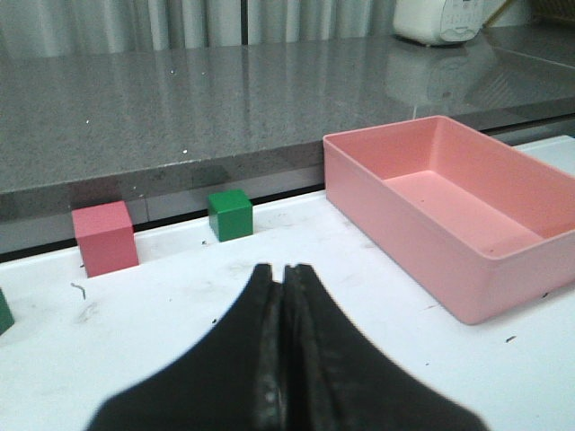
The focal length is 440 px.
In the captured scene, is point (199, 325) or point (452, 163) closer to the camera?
point (199, 325)

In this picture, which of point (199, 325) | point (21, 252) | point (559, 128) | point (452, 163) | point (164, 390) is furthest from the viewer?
point (559, 128)

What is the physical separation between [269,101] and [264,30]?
0.51 metres

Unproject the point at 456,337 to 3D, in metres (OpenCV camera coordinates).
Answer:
(0.176, 0.148, 0.462)

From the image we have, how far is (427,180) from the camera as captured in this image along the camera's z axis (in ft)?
2.45

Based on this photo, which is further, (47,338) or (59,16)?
(59,16)

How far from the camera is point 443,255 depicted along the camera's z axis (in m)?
0.47

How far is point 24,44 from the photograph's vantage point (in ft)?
3.32

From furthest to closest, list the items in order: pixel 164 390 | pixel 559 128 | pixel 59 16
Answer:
pixel 59 16 > pixel 559 128 > pixel 164 390

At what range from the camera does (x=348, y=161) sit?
23.26 inches

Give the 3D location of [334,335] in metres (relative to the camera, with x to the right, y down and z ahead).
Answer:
(0.009, 0.026, 0.082)

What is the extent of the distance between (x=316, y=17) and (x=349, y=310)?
1.01 m

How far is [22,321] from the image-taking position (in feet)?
1.51

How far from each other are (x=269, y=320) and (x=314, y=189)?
620mm

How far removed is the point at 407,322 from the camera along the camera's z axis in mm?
476

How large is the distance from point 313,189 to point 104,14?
27.27 inches

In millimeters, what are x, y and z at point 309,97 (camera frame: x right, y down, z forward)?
(40, -184, 826)

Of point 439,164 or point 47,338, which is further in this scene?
point 439,164

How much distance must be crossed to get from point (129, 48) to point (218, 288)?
31.98 inches

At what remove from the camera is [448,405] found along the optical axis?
0.200ft

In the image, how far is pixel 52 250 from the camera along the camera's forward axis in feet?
1.84

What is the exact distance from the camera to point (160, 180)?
22.59 inches

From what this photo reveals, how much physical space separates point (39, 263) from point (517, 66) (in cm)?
108.7
